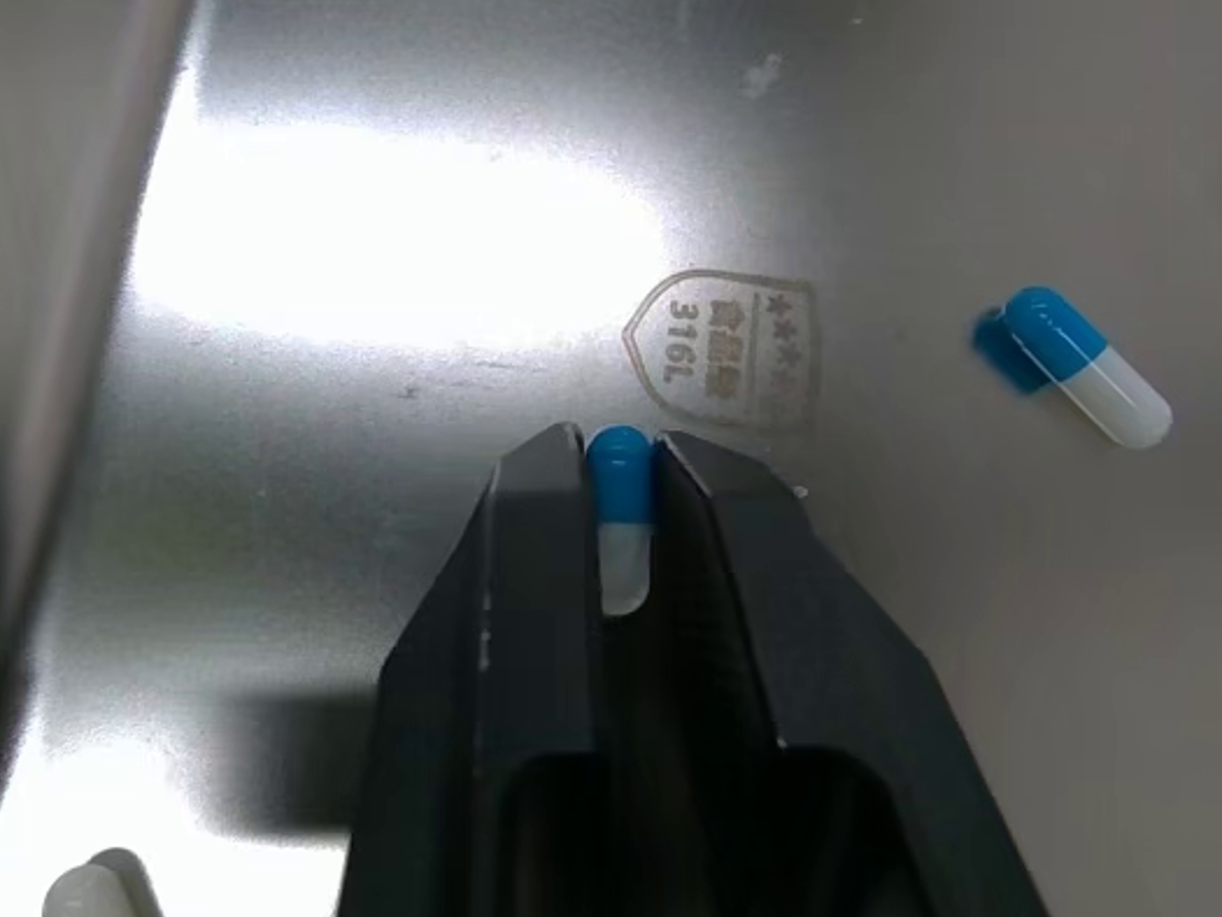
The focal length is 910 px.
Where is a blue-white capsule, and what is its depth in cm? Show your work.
Position in the image: (1062, 340)
Opposite edges: (1014, 295), (1161, 442)
Size in the image = sqrt((1161 - 1014)^2 + (442 - 295)^2) = 208 px
Physical size: about 2.7 cm
Depth = focal length * physical size / size in the image = 910 * 2.7 / 208 = 11.8 cm
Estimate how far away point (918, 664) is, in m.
0.064
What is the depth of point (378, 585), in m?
0.101
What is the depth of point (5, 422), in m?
0.098
